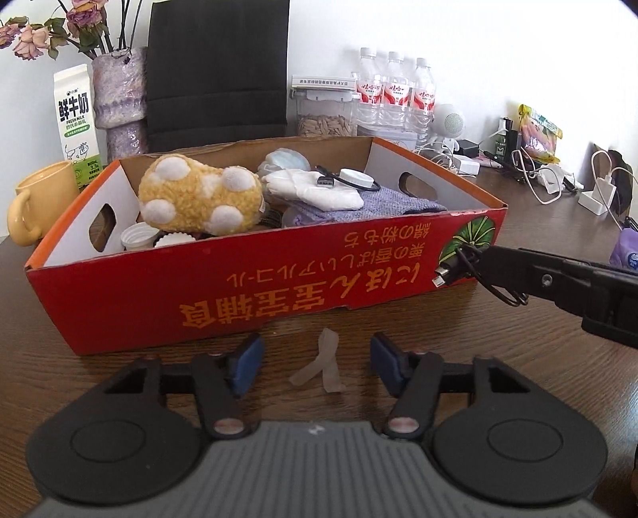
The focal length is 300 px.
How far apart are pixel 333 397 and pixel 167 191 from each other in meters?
0.17

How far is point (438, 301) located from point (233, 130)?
434 millimetres

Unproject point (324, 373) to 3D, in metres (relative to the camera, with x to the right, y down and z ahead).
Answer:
(0.004, 0.058, 0.155)

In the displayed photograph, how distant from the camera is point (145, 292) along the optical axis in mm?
134

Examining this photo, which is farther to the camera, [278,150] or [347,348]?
[278,150]

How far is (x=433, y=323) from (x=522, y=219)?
30.2 cm

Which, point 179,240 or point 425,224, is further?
point 179,240

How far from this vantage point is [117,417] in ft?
0.17

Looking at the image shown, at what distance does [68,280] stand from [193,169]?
122 millimetres

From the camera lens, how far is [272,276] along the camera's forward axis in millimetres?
156

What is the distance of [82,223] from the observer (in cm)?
17.2

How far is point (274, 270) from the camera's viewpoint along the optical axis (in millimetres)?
154

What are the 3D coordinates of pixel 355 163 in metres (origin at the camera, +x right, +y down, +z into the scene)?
(0.050, -0.136, 0.378)

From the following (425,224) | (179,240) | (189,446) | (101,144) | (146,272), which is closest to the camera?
(189,446)

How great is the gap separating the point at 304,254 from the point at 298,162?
7.40 inches

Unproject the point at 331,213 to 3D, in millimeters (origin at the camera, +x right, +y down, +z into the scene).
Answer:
(10, -35, 196)

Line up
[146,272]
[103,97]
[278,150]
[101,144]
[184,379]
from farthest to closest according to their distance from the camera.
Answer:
[101,144]
[103,97]
[278,150]
[146,272]
[184,379]

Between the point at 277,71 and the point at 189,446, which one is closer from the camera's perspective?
the point at 189,446

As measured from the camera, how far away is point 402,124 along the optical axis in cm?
55.7

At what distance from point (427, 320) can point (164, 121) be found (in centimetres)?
51.5

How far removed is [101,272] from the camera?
0.12m

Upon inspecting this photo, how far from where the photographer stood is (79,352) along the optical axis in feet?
0.46

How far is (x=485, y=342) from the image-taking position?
178 mm
